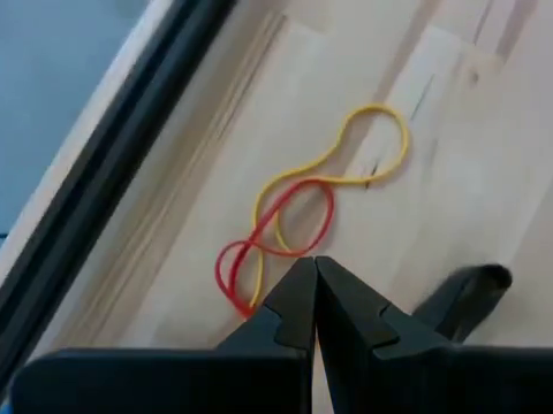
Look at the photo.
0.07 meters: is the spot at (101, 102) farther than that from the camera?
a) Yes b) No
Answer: a
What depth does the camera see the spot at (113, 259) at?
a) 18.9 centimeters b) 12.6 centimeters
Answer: a
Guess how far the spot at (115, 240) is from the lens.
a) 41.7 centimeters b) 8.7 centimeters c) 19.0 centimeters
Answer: c
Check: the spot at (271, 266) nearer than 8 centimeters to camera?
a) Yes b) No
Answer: b
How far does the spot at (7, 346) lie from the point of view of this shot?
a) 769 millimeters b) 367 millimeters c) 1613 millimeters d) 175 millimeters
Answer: d
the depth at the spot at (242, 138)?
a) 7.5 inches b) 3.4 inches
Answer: a
